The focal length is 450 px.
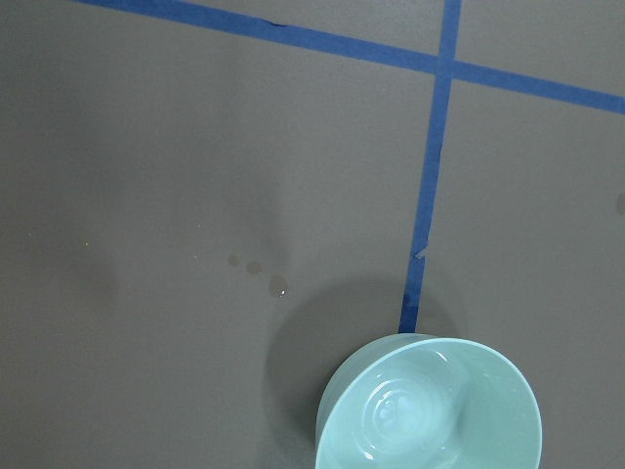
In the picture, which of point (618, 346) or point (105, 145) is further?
point (618, 346)

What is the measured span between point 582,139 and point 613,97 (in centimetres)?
3.3

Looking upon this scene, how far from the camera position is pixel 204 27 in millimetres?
224

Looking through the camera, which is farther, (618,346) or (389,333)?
(618,346)

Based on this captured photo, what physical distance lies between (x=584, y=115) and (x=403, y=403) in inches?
7.93

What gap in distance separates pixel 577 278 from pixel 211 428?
235mm

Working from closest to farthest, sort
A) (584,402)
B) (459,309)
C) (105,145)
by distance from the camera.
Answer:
(105,145) < (459,309) < (584,402)

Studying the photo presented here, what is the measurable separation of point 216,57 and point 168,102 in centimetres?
3.3

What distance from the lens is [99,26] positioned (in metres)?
0.214

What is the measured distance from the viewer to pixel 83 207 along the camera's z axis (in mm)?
221

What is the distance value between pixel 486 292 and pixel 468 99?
113 mm

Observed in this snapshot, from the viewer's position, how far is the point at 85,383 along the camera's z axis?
0.750 ft

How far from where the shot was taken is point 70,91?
0.215 metres

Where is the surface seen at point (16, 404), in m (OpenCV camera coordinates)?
(-0.147, 0.083, 0.223)

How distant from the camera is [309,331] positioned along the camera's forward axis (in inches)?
9.82

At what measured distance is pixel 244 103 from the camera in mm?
231

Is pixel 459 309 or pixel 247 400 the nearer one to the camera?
pixel 247 400

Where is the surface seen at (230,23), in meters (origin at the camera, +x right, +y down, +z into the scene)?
(-0.041, -0.106, 0.226)

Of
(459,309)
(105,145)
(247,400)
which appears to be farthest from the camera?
(459,309)

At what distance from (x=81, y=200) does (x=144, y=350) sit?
81 mm

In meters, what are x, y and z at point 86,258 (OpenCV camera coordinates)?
(-0.111, 0.011, 0.223)

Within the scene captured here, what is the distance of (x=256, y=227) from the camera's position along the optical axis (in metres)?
0.238

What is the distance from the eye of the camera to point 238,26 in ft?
0.743
